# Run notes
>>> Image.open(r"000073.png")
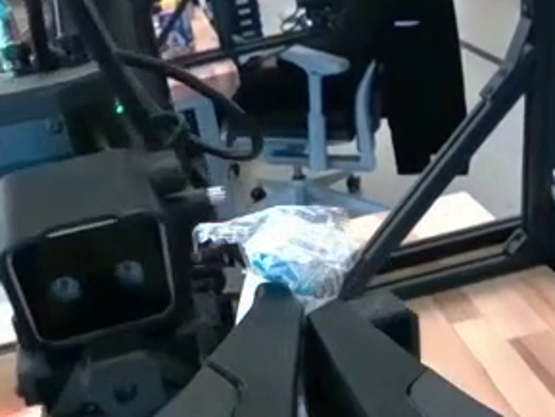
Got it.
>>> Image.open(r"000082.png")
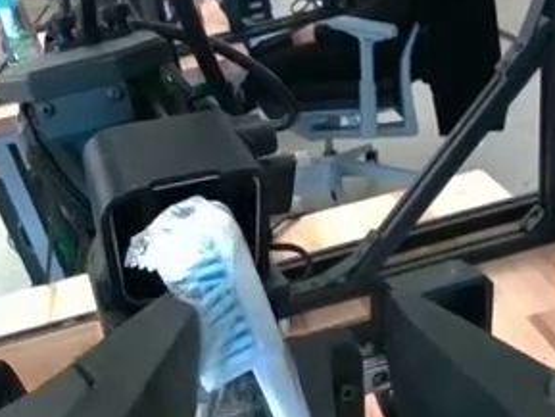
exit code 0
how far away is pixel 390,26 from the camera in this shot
62 inches
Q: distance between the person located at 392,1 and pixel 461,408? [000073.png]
66 inches
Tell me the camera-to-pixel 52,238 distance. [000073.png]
7 inches
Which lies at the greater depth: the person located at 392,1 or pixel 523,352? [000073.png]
the person located at 392,1
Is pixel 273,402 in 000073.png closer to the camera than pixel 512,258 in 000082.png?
yes
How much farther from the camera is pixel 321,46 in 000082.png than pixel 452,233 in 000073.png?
43 inches
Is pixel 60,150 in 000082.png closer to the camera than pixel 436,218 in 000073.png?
yes
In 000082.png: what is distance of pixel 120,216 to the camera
7 inches
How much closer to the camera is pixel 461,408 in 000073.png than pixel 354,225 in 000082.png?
28 inches
